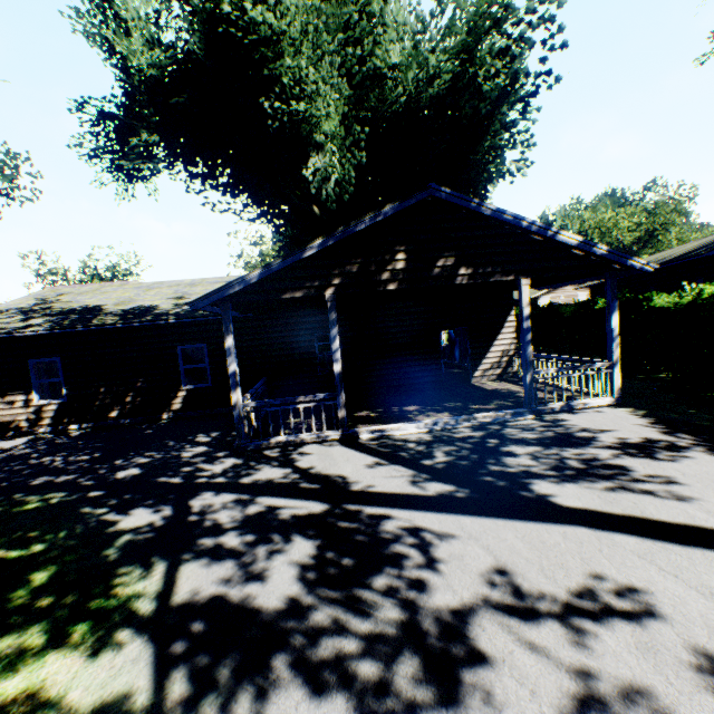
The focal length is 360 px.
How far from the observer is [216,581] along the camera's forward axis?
4125 millimetres

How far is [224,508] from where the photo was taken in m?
5.90

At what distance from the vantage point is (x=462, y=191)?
70.1 feet

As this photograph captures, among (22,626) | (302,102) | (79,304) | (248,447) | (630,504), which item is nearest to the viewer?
(22,626)

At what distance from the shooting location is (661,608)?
322cm

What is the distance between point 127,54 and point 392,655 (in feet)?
90.3

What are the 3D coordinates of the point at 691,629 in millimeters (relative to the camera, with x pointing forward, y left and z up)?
(2992, -2801, -2286)

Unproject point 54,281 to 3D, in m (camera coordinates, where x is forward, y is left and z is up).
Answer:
(53.16, 45.10, 11.21)

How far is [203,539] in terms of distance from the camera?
16.5 ft

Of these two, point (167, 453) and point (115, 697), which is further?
point (167, 453)

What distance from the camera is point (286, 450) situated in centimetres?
854

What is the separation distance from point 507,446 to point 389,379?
695 centimetres

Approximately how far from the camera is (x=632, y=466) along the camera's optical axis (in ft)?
19.8

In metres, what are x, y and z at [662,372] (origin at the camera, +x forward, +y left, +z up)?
(13.59, -11.61, -0.57)

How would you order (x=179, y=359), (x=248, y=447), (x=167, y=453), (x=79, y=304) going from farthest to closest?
1. (x=79, y=304)
2. (x=179, y=359)
3. (x=167, y=453)
4. (x=248, y=447)

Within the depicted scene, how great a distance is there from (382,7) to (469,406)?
777 inches

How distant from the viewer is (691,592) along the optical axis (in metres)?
3.36

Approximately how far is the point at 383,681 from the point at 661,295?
13.6m

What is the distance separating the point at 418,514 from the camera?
5.15 m

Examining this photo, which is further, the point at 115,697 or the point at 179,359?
the point at 179,359

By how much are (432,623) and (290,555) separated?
195cm

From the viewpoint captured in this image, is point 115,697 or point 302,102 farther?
point 302,102

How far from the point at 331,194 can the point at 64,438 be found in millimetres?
15346
